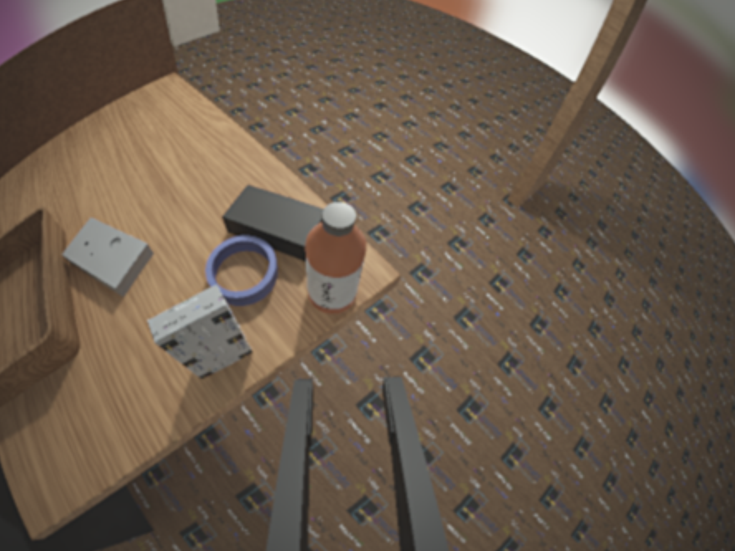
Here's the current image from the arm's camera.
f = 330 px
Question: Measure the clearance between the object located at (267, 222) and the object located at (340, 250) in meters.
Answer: 0.024 metres

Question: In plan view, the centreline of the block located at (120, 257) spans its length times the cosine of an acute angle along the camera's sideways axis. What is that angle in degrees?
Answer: 20 degrees

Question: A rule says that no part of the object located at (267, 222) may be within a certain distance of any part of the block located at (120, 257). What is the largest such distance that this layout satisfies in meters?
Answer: 0.115 metres

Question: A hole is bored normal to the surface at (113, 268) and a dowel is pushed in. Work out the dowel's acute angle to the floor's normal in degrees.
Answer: 0 degrees

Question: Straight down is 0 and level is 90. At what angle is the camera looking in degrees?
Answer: 32 degrees

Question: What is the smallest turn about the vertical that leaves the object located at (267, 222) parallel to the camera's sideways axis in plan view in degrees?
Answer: 20 degrees

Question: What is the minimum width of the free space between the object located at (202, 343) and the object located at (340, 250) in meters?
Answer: 0.092 metres

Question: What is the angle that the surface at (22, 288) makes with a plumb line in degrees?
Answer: 90 degrees

